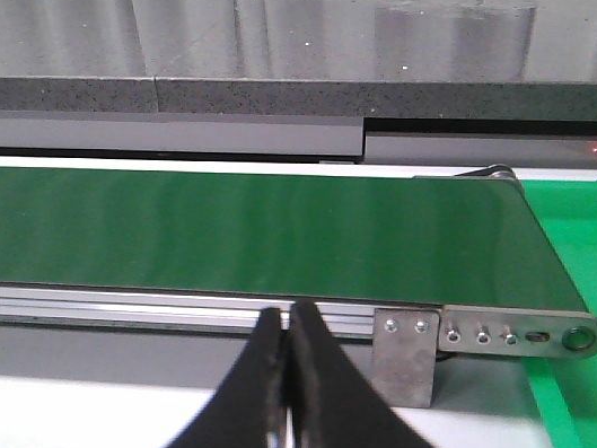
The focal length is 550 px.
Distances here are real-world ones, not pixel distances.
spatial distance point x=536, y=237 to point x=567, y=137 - 0.270 meters
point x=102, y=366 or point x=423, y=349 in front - point x=423, y=349
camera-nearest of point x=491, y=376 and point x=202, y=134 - point x=491, y=376
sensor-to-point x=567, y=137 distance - 0.560 meters
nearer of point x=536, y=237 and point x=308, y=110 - point x=536, y=237
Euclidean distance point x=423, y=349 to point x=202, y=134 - 0.385 meters
